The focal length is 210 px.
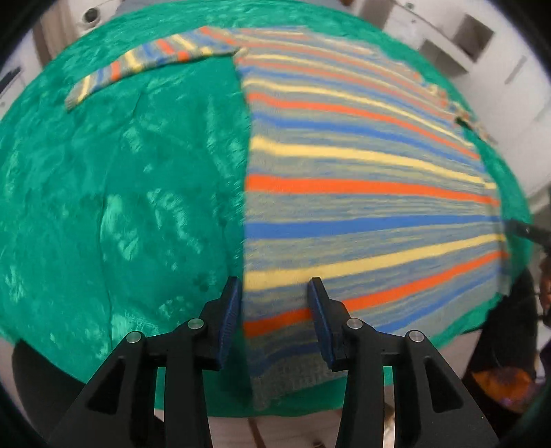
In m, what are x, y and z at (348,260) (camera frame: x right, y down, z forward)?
(0.047, 0.021, 0.126)

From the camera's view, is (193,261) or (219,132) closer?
(193,261)

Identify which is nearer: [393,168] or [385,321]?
[385,321]

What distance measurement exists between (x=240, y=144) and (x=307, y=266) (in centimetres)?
8.9

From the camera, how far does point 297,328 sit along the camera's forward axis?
0.375 ft

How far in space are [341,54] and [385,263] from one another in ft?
1.066

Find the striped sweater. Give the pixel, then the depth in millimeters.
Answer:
[361, 192], 137 millimeters

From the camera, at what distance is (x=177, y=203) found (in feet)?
0.380

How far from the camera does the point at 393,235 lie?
134mm

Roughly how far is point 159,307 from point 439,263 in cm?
21.0

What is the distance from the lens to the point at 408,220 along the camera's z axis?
13.9 cm

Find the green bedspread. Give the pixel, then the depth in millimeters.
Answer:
(120,207), 109 millimeters

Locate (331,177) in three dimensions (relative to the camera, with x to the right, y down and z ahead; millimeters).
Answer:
(39, -33, 136)

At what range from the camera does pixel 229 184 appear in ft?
0.408

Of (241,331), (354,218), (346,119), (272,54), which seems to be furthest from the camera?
(272,54)

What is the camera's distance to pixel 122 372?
4.8 centimetres

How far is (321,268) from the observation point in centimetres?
12.3

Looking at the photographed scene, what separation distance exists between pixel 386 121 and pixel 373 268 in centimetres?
15.1

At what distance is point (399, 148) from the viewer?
0.160m
